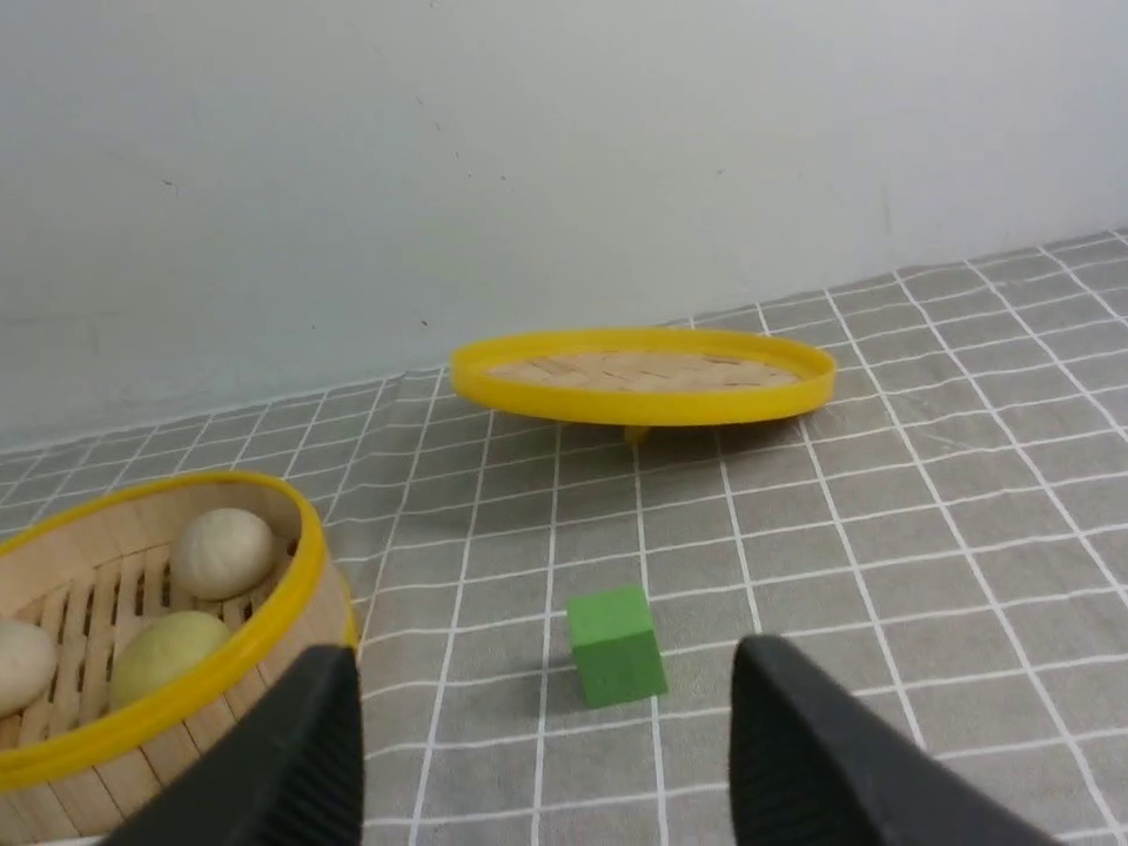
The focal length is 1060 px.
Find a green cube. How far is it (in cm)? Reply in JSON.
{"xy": [615, 648], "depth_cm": 43.4}
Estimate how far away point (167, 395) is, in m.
0.86
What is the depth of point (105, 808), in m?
0.42
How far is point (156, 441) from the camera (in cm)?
83.5
